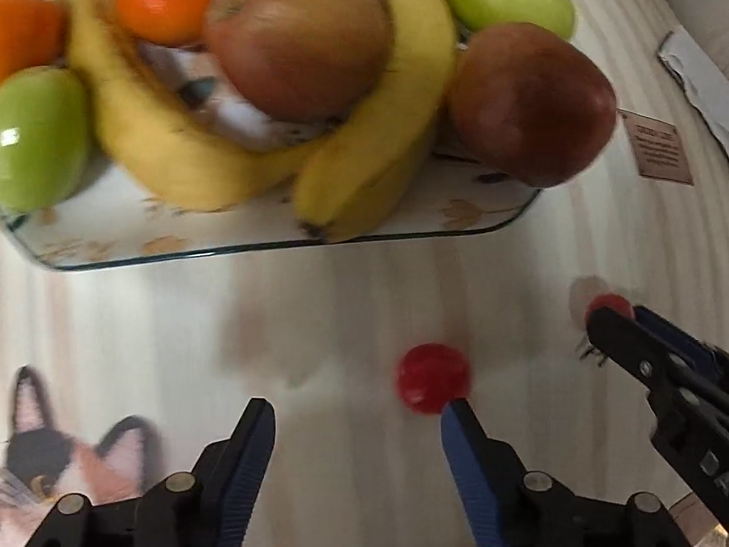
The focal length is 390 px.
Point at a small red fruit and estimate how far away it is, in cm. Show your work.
Location: (432, 378)
Endpoints: (434, 343), (434, 414)
Apparent size = 414 - 343 = 71 px
Physical size ~ 2.7 cm
Distance = focal length * physical size / apparent size = 390 * 2.7 / 71 = 14.8 cm
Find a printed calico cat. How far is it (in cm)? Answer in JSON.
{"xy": [47, 453], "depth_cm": 13.7}
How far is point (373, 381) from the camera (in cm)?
16.0
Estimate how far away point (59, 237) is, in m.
0.127
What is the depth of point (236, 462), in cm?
8.4
